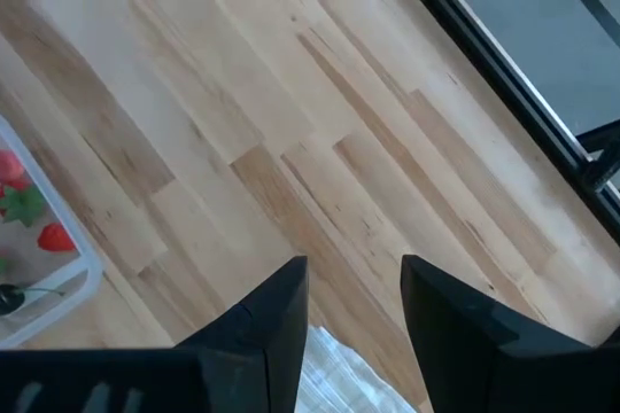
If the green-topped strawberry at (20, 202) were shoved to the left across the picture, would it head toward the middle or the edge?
the edge
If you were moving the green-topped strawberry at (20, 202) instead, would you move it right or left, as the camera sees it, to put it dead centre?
right
